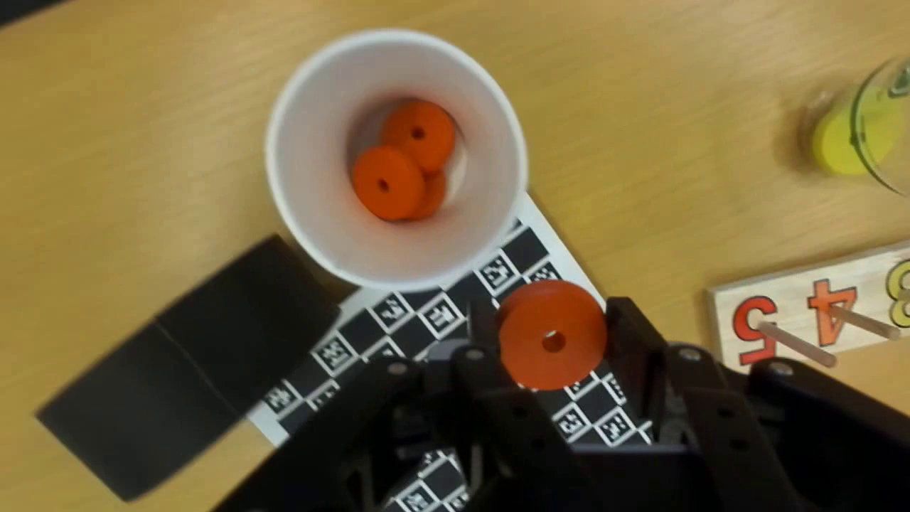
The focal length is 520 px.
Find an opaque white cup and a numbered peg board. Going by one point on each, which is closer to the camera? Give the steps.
Opaque white cup: pixel (380, 66), depth ~ 20.0 cm
Numbered peg board: pixel (861, 283), depth ~ 29.9 cm
Depths: 20.0 < 29.9
Closer: opaque white cup
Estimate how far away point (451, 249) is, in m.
0.209
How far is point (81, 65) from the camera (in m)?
0.272
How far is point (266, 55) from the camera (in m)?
0.272
